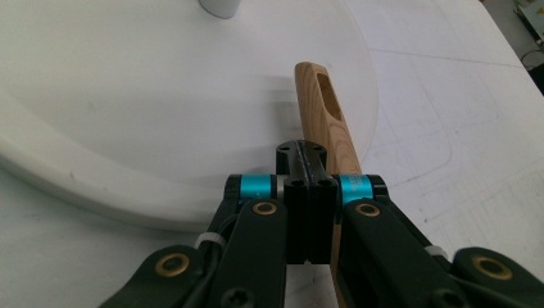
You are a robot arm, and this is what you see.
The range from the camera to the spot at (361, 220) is 0.064 metres.
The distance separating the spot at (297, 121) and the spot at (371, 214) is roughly 0.071 metres.
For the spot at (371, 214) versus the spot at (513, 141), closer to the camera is the spot at (371, 214).
